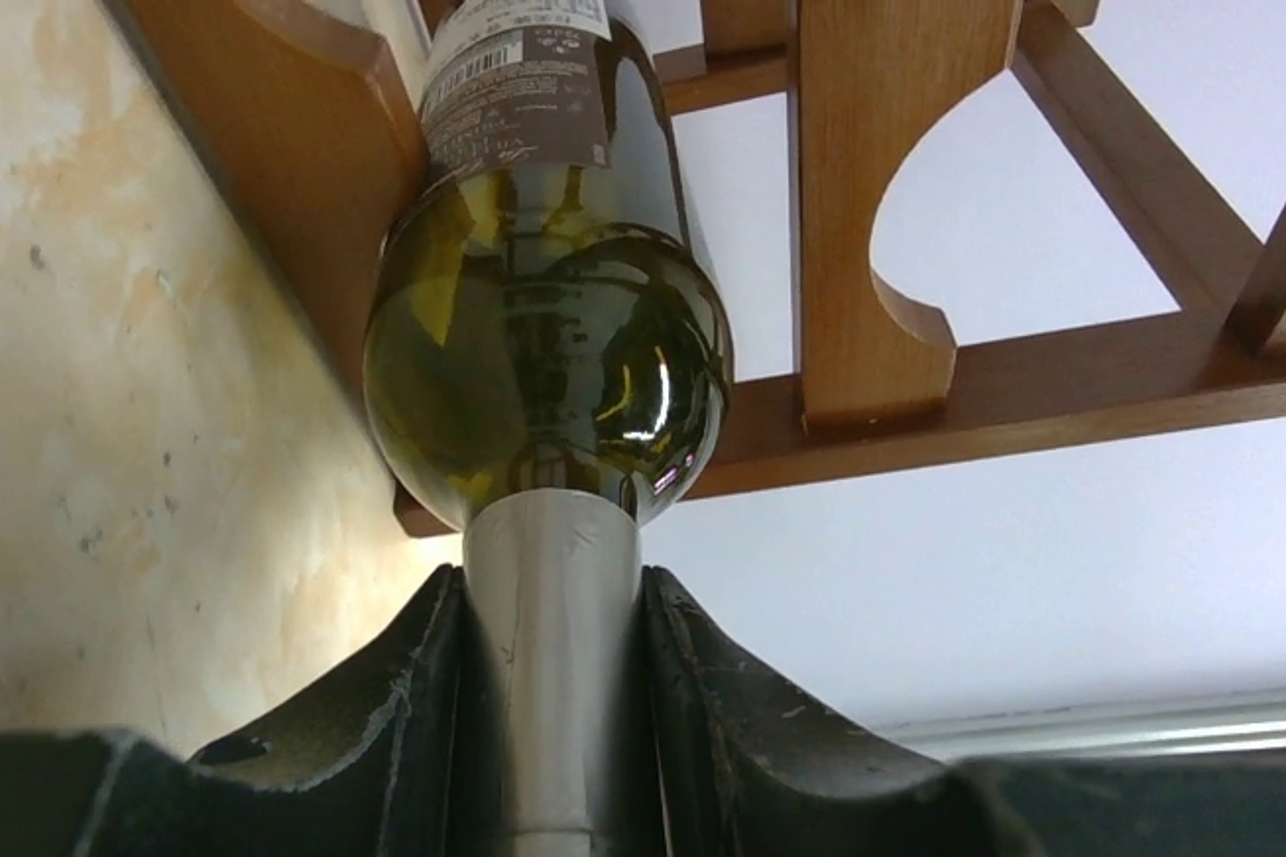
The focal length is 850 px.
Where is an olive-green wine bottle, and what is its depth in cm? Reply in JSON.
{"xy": [545, 348], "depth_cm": 13.6}
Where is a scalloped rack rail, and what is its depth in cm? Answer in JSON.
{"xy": [280, 83], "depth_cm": 15.0}
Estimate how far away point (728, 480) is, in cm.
23.2
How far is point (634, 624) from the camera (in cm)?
11.8
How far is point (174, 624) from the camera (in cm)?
13.9
